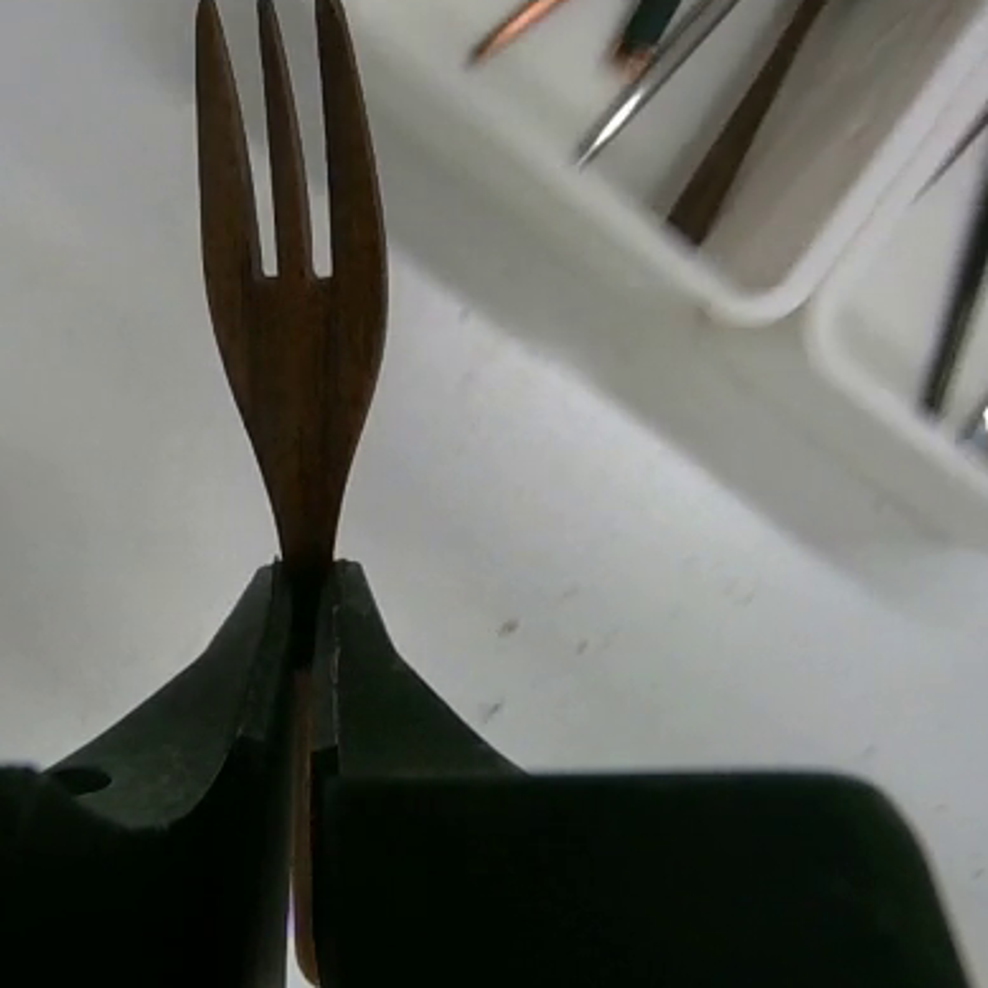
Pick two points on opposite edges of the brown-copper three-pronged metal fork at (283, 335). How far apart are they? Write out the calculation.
Real size ~ 2.2 cm
Edge pixels: (216, 342), (383, 326)
Size in pixels = sqrt((383 - 216)**2 + (342 - 326)**2) = 168 px
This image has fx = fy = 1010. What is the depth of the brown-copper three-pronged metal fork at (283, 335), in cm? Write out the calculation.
Distance = focal length * real size / size in pixels = 1010 * 2.2 / 168 = 13.2 cm
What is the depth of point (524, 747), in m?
0.32
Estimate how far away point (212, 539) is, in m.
0.31
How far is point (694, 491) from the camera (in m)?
0.32
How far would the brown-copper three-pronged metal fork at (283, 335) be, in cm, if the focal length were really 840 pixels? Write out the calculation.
Distance = focal length * real size / size in pixels = 840 * 2.2 / 168 = 11.0 cm
